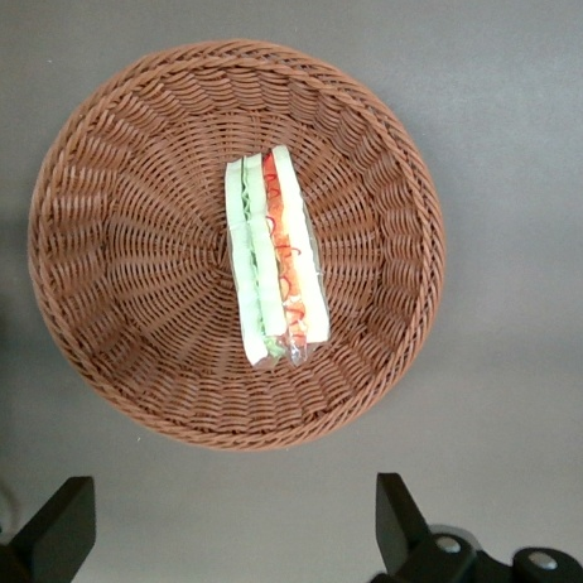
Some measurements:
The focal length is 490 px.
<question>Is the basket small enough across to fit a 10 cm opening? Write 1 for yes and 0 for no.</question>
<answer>0</answer>
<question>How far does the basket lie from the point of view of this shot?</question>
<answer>38.7 cm</answer>
